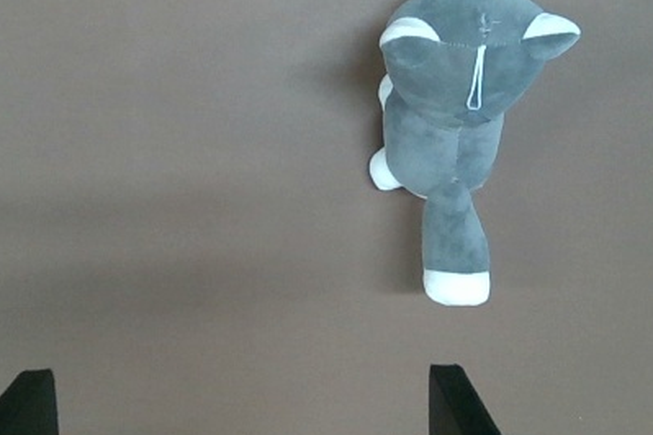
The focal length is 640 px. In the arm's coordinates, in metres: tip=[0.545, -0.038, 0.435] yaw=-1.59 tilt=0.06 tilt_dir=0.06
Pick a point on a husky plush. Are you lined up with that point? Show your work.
Husky plush: pixel (465, 46)
Going straight down, the gripper lands at: (272, 182)
Error right in the picture: about 0.139 m
Error up in the picture: about 0.112 m
Picture right, in the arm's axes = (cos(yaw), sin(yaw)) = (cos(-1.59), sin(-1.59)) = (-0.019, -1.000)
Picture up, in the arm's axes = (-sin(yaw), cos(yaw)) = (1.000, -0.019)
Move = error right * picture right + error up * picture up = 0.139 * (-0.019, -1.000) + 0.112 * (1.000, -0.019) = (0.109, -0.141) m
New position = tip + move = (0.545, -0.038) + (0.109, -0.141) = (0.654, -0.179) m
Length of the move = sqrt(0.109^2 + (-0.141)^2) = 0.178 m
Lined up (within 0.02 m)? 0.178 >= 0.02, so no
